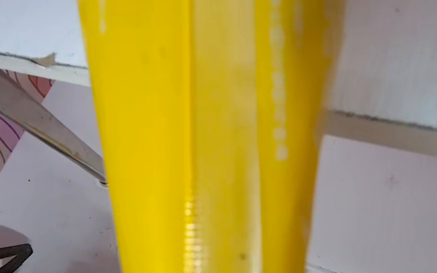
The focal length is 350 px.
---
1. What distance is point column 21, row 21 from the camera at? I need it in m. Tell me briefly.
Maybe 0.201 m.
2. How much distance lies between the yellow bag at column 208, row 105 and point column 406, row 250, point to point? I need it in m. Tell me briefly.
Around 0.361 m, point to point.
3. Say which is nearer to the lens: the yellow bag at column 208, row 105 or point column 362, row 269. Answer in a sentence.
The yellow bag at column 208, row 105 is closest.
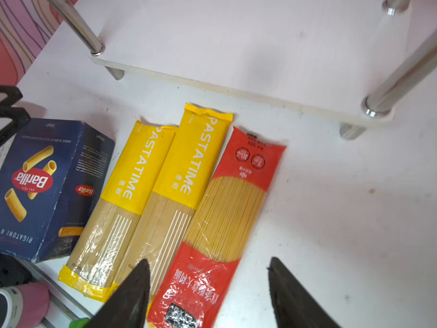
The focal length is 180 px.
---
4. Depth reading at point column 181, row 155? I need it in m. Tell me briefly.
About 0.295 m from the camera.
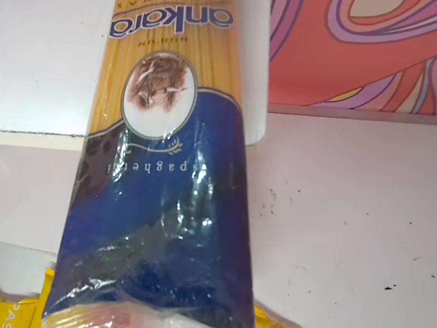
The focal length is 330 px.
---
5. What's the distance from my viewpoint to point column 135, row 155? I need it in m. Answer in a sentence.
Its depth is about 0.146 m.
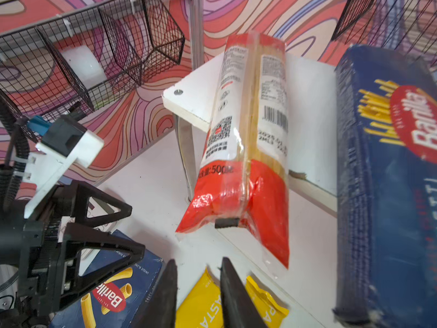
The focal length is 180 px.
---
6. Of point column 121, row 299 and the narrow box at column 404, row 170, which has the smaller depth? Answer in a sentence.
That would be the narrow box at column 404, row 170.
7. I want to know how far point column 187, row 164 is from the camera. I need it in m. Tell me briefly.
Roughly 0.344 m.
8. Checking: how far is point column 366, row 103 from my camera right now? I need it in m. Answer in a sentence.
It's 0.175 m away.
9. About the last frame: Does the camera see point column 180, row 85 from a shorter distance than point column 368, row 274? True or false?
false
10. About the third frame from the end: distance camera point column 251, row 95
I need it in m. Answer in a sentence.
The camera is 0.271 m from point column 251, row 95.
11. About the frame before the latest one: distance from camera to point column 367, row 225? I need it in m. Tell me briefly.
Depth: 0.541 m.
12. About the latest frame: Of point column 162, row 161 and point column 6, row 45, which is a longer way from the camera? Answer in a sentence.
The farther one is point column 162, row 161.
